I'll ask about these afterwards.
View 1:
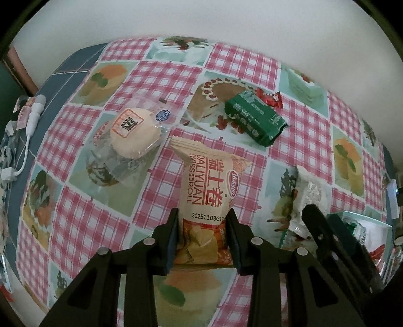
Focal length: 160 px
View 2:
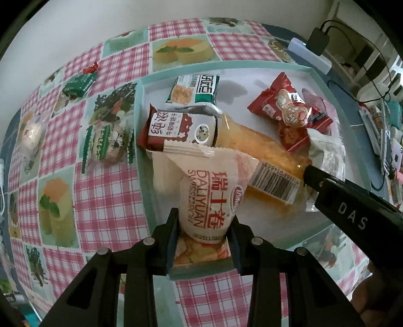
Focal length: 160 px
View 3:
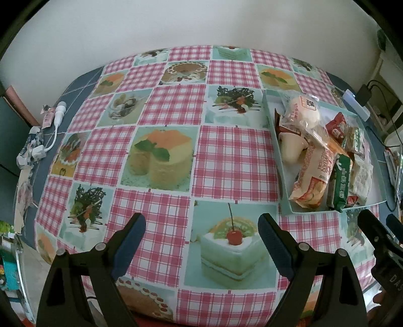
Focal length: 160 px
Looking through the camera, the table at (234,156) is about two hundred thirty-one millimetres away.
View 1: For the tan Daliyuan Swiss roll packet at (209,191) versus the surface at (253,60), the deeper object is the surface at (253,60).
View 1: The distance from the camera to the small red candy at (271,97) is one hundred eighty-nine millimetres.
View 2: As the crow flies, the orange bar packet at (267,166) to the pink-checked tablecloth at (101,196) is one hundred eighty-two millimetres.
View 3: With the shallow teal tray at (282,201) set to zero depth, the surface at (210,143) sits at fifty-nine millimetres.
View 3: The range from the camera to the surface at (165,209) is two hundred six millimetres.
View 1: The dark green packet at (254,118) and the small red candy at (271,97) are sixty-four millimetres apart.
